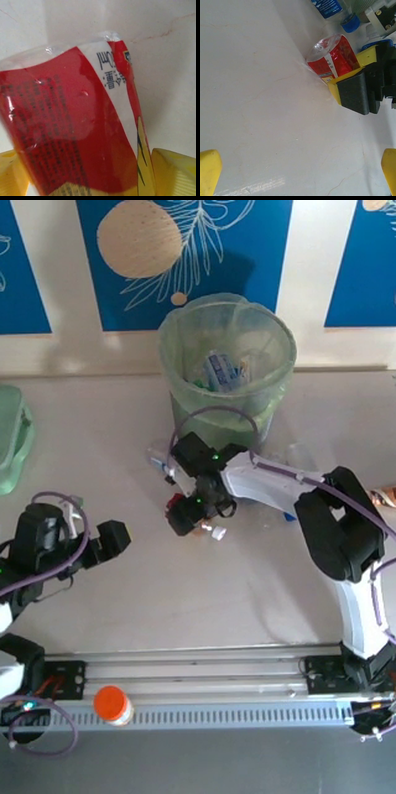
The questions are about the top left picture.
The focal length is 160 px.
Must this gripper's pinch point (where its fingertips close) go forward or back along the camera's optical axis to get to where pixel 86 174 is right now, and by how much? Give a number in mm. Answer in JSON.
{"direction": "back", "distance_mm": 30}

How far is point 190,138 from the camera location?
106 millimetres

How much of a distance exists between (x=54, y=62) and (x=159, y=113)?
2.90 inches

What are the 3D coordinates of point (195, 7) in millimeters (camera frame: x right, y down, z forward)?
(53, -49, 90)

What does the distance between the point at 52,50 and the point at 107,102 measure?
0.058m

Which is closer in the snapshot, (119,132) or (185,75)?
(119,132)

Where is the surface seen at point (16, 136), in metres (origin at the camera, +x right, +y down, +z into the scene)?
(-0.030, 0.014, 0.058)

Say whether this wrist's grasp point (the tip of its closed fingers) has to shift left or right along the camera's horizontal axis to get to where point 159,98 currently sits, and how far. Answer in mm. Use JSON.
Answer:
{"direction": "right", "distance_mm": 41}

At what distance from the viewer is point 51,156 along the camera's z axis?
0.061 m

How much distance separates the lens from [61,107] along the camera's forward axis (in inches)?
2.40

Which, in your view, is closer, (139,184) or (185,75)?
(139,184)

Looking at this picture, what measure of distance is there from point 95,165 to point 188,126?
0.071 m

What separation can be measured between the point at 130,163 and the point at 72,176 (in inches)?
0.98

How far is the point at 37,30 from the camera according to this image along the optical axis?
0.326ft

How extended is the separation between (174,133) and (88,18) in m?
0.090

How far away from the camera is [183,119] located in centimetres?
10.4

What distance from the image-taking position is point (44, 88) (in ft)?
0.196

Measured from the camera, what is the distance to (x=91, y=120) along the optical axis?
63mm

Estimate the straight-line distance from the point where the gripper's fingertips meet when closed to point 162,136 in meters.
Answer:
0.048

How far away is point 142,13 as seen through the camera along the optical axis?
0.092 metres

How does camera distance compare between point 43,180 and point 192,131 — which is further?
point 192,131

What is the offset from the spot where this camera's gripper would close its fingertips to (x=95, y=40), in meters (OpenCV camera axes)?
(0.002, -0.068, 0.002)

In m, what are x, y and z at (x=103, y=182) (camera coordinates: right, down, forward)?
(0.002, 0.034, 0.065)

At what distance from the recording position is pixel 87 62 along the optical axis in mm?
63

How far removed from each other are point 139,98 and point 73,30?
59 mm
